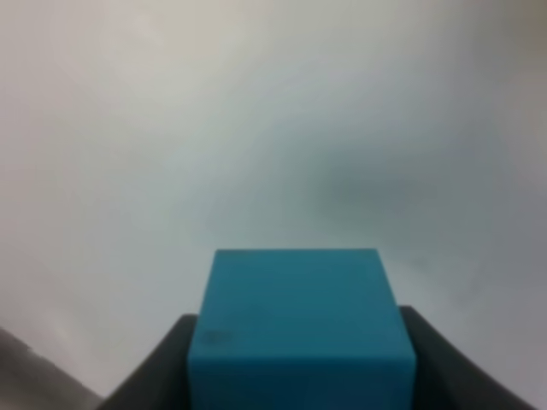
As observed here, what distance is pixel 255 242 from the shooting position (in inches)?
8.96

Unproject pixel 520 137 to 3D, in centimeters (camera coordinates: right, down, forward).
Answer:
(9.7, -2.7, 20.8)

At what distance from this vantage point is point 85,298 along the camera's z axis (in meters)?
0.239

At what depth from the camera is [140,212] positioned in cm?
22.4

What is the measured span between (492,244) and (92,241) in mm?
173

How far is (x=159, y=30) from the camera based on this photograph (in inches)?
7.76

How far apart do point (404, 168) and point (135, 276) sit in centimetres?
12.7

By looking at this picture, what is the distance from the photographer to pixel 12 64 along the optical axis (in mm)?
204

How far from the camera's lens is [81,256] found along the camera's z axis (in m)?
0.232

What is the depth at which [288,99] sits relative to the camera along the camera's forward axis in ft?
0.673

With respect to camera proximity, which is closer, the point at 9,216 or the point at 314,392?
the point at 314,392

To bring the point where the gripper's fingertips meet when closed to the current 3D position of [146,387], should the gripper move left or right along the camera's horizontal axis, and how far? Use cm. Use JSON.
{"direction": "left", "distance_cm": 2.7}

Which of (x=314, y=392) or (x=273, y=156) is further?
(x=273, y=156)

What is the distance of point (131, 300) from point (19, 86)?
10.2 cm

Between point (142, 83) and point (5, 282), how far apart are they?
113mm

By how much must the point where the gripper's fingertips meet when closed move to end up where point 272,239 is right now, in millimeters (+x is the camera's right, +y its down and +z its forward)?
(-4, -15, 107)

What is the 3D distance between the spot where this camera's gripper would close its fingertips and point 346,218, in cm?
10.9

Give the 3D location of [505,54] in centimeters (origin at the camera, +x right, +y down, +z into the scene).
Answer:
(8.6, -5.7, 19.6)

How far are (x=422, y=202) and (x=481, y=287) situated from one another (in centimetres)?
5.0

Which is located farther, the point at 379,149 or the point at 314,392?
the point at 379,149

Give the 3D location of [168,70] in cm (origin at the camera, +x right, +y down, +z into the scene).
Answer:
(-4.1, -5.2, 20.3)

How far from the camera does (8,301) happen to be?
0.241m

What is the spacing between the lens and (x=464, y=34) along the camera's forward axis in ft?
0.637

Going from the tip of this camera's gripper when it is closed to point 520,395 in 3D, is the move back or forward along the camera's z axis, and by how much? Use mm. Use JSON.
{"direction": "back", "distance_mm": 28}

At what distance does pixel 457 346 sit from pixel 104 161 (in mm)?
176
